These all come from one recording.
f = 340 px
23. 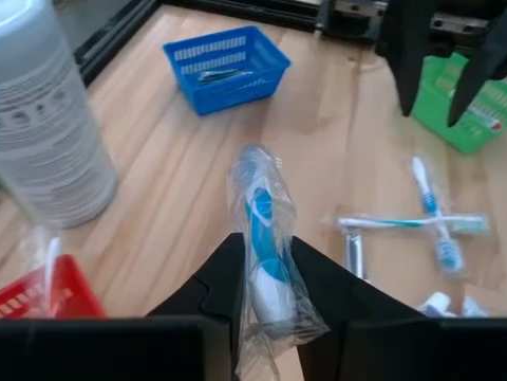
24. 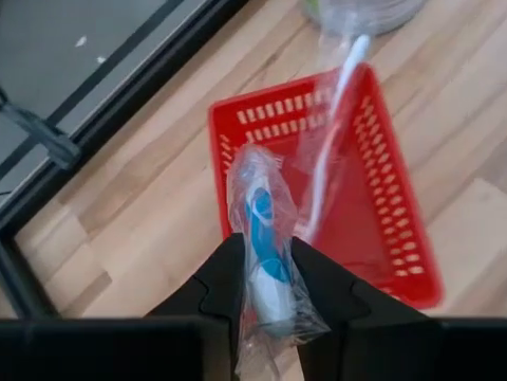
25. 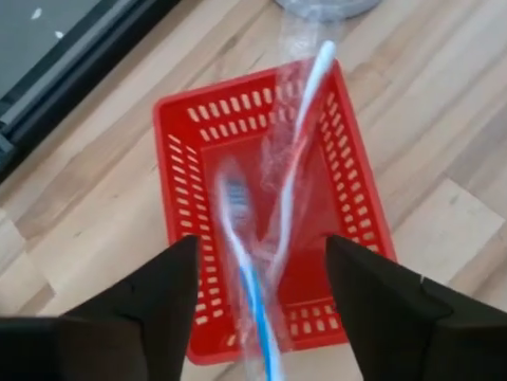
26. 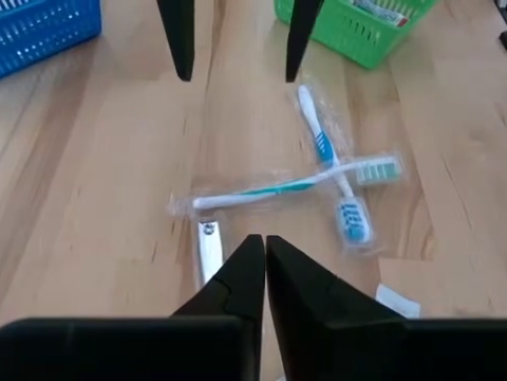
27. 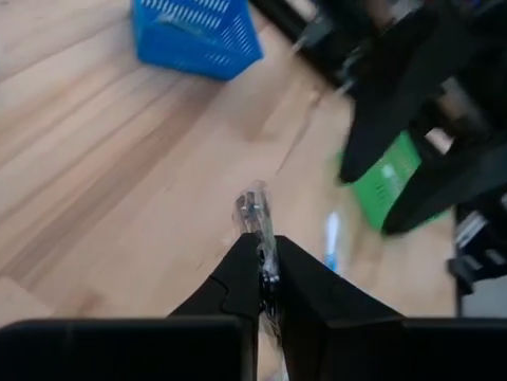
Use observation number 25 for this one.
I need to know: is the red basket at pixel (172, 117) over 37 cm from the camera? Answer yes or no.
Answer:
no
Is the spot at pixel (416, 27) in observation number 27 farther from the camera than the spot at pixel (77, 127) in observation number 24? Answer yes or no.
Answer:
no
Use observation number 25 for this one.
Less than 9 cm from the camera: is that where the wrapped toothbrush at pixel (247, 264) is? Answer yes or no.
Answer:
no
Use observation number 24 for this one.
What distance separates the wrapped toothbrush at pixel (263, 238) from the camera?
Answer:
9.6 cm
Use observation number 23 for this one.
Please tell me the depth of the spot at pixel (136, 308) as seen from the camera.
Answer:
31.7 cm
